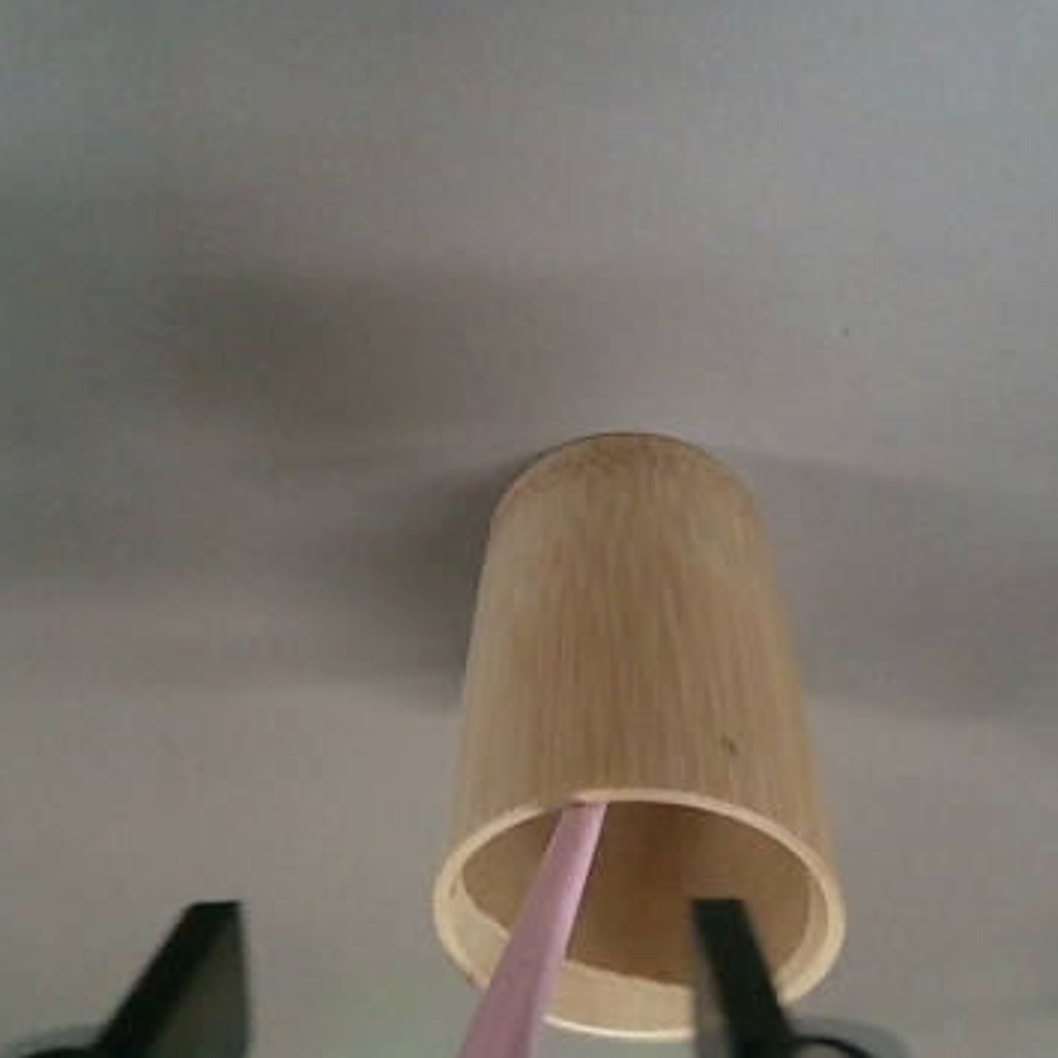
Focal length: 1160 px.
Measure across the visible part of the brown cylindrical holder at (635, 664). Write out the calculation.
Physical span ≈ 14.0 cm
Edges: (554, 454), (662, 1038)
Span in pixels = sqrt((662 - 554)^2 + (1038 - 454)^2) = 594 px
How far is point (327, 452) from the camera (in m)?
0.308
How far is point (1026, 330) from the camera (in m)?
0.279
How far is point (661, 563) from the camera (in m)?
0.259
